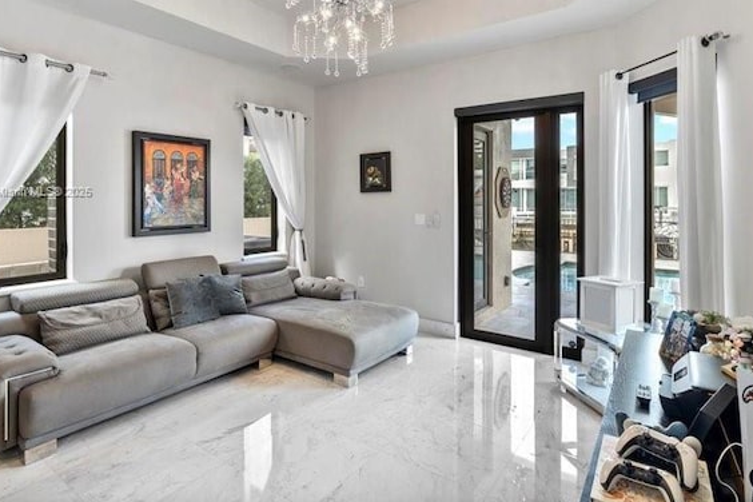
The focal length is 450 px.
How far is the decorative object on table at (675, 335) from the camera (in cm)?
202.7
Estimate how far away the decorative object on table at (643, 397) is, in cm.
163.3
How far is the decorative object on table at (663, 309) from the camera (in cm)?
280.1
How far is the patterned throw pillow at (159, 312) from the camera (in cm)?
362.1
